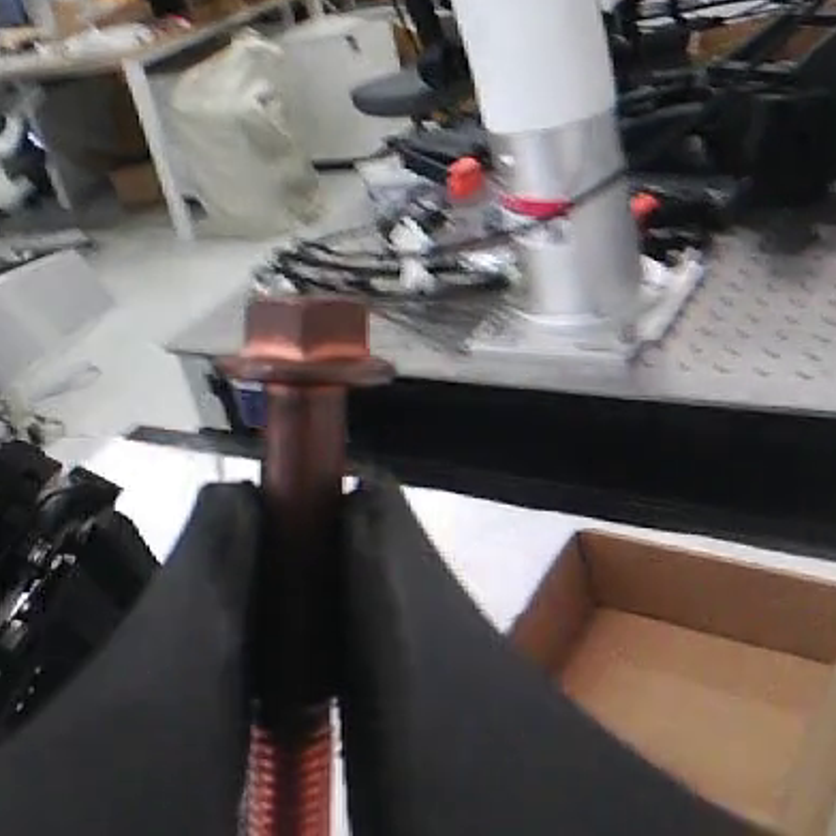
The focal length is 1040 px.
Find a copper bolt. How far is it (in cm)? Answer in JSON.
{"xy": [306, 349], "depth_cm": 10.4}
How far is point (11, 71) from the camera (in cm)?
386.1
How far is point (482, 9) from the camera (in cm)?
70.5
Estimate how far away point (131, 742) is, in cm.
7.3
